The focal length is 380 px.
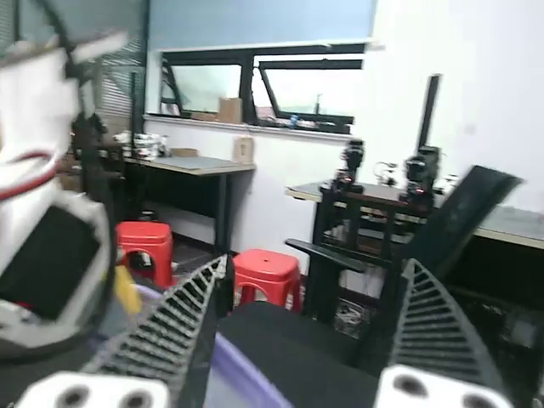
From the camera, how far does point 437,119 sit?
1613 millimetres

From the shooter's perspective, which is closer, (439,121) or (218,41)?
(439,121)

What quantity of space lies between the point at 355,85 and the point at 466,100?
52.1cm

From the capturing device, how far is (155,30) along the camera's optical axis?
262.5 cm

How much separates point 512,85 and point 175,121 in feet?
6.266

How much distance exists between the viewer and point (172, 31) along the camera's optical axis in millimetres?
2531

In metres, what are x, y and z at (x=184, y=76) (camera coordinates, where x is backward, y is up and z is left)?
(-2.548, 0.802, 0.541)

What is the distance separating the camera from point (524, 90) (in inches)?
56.21

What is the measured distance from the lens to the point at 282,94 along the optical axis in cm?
212.8

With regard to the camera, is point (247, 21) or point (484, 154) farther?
point (247, 21)

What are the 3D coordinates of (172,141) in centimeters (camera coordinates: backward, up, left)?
(-263.1, 38.9, 64.7)

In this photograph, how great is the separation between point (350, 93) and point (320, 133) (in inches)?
9.74

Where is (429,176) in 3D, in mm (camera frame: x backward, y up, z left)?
(-1034, 59, -434)

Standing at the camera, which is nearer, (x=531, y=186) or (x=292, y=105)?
(x=531, y=186)

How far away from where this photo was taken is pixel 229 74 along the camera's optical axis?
7.691 feet

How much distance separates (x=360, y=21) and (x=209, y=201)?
1263 millimetres

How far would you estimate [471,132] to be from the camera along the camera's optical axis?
5.064ft

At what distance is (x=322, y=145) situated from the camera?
2.005m

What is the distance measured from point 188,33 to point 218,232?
1.273m

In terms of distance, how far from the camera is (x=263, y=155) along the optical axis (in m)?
2.228

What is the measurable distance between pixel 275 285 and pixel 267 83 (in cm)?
127.7
